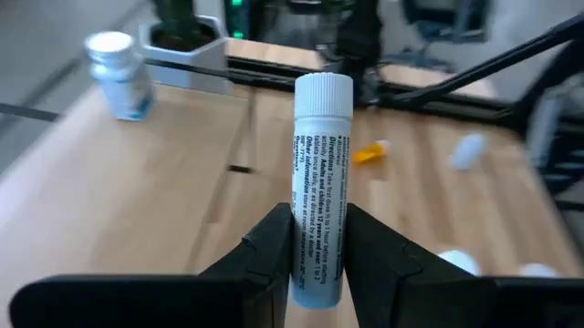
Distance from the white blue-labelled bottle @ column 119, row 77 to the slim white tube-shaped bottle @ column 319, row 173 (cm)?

28.9

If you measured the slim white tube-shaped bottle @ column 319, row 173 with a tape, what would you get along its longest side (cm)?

7.4

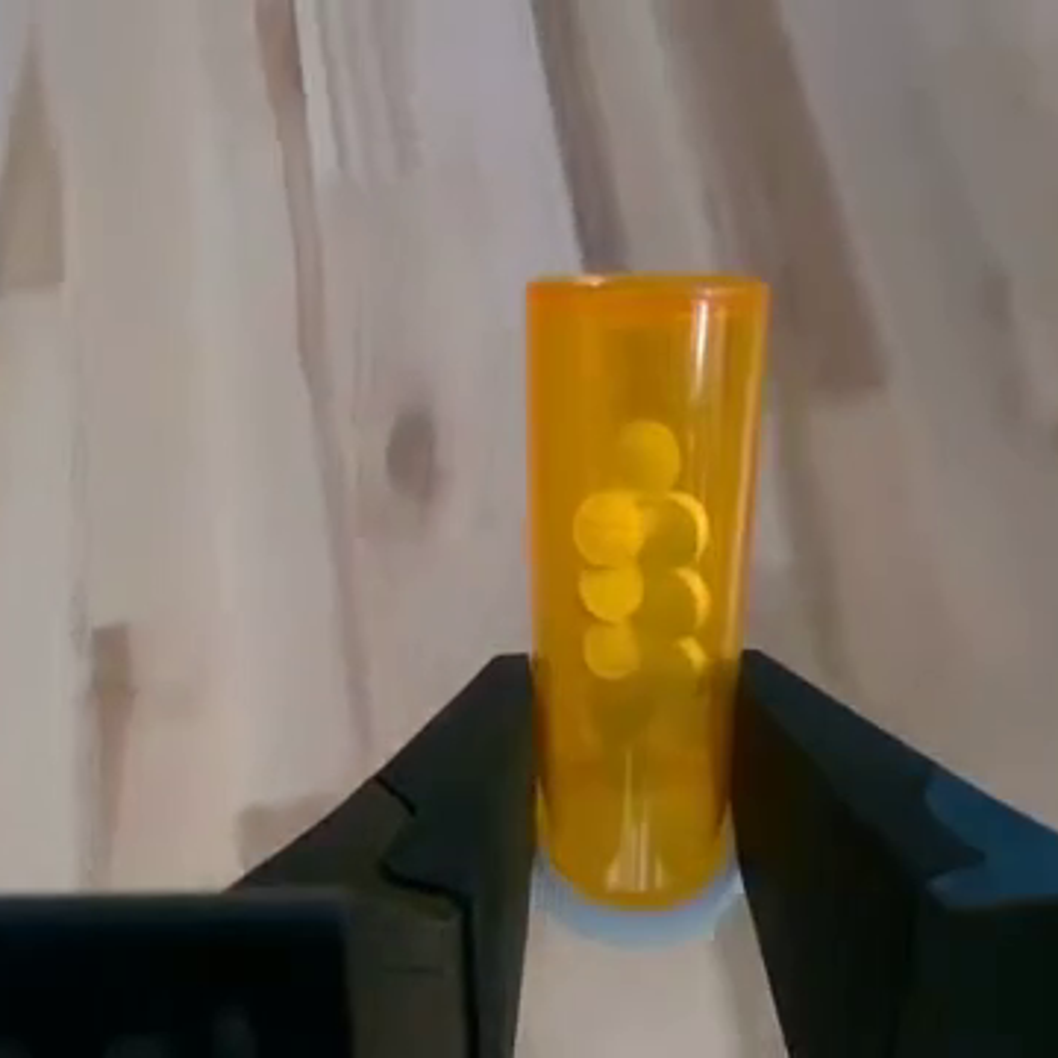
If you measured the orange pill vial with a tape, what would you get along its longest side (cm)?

6.1

